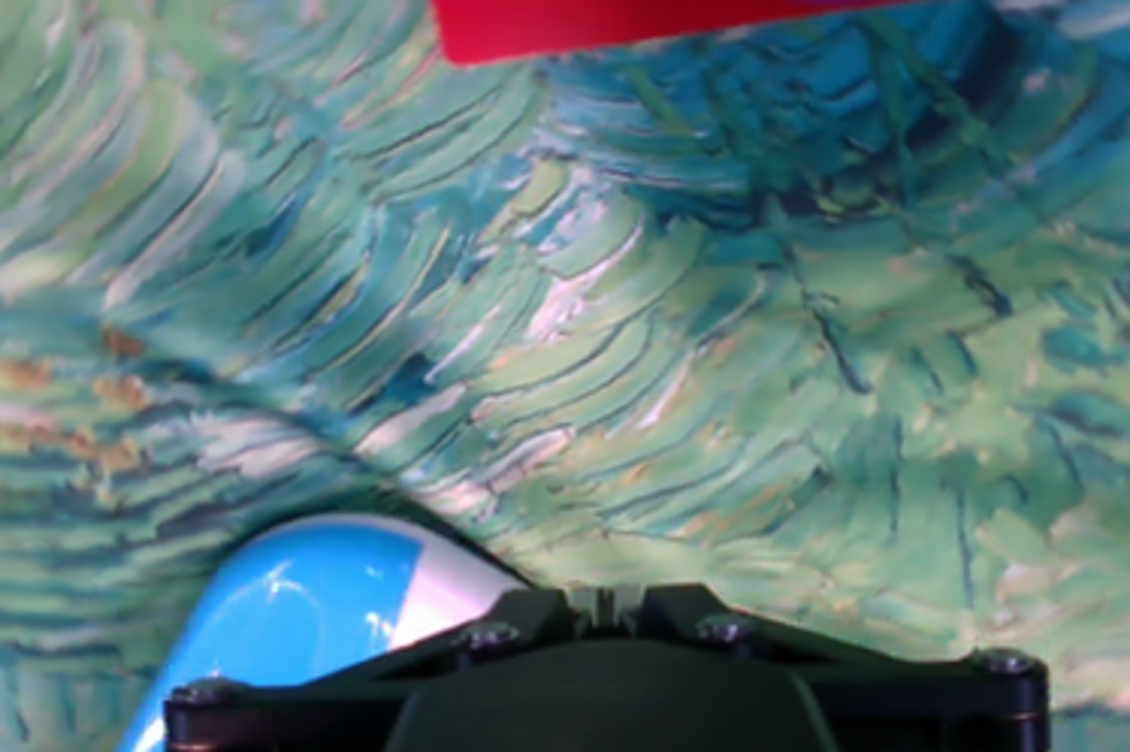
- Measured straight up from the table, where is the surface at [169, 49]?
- 0.0 inches
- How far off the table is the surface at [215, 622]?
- 0.8 inches
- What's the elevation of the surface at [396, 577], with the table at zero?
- 0.7 inches
